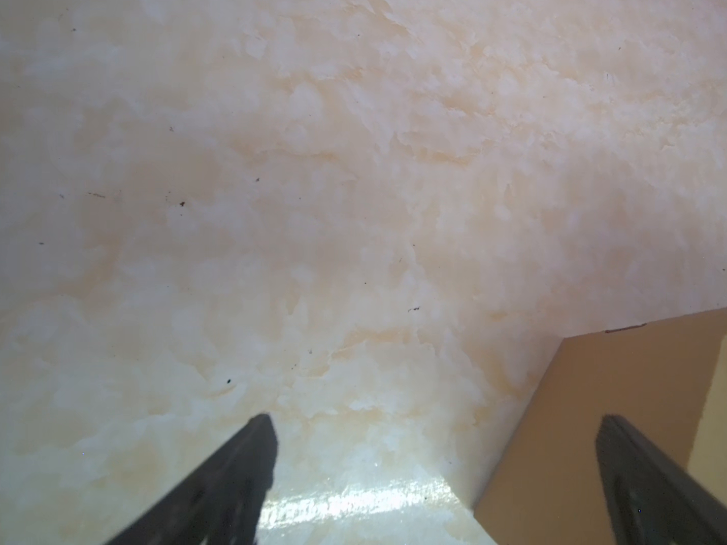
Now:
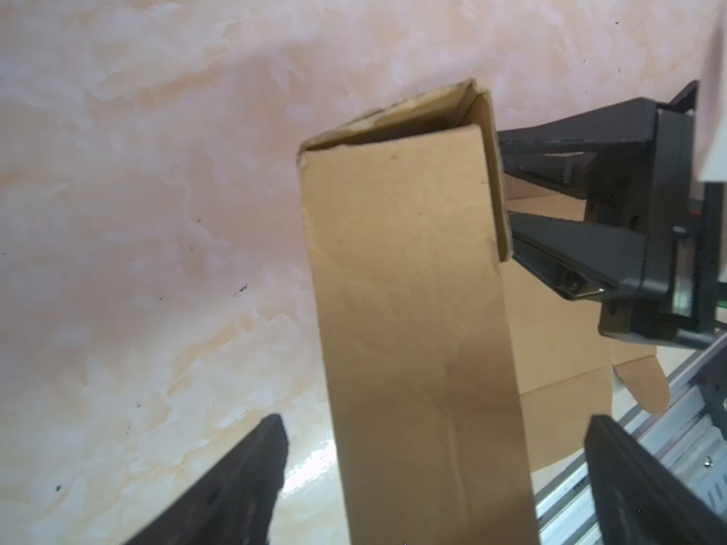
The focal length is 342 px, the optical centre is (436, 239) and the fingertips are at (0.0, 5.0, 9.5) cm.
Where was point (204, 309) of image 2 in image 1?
[386, 308]
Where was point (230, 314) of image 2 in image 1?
[399, 322]
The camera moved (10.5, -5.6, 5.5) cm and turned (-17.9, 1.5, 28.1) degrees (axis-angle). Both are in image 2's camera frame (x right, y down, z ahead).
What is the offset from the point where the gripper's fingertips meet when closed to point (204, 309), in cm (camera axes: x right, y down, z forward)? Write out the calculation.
In image 1: (386, 308)
Lens distortion: small
Corrected for the turn = (386, 308) rotated by (17.9, -1.5, -28.1) degrees = (391, 222)
Disparity in x = 391 - 204 = 187 px
Pixels from centre = 391 - 436 = -45 px
Depth = (focal length * move right - pixels from centre * move ahead) / disparity = (342 * 10.5 - (-45) * 5.5) / 187 = (3591 - (-247.5)) / 187 = 3838.5 / 187 = 20.5 cm
Right of the camera: about -13.9 cm
Down from the camera: about 4.0 cm
From the fingertips = (right, down, depth) - fingertips = (-13.9, 4.0, 20.5) - (0.0, 5.0, 9.5) = (-13.9, -1.0, 11.0) cm
Between the fingers? no
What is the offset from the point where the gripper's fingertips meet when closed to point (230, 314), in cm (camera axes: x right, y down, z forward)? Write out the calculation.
In image 1: (399, 322)
Lens distortion: small
Corrected for the turn = (399, 322) rotated by (17.9, -1.5, -28.1) degrees = (408, 227)
Disparity in x = 408 - 230 = 178 px
Pixels from centre = 408 - 436 = -28 px
Depth = (focal length * move right - pixels from centre * move ahead) / disparity = (342 * 10.5 - (-28) * 5.5) / 178 = (3591 - (-154)) / 178 = 3745 / 178 = 21.0 cm
Right of the camera: about -12.7 cm
Down from the camera: about 4.3 cm
From the fingertips = (right, down, depth) - fingertips = (-12.7, 4.3, 21.0) - (0.0, 5.0, 9.5) = (-12.7, -0.7, 11.5) cm
Between the fingers? no
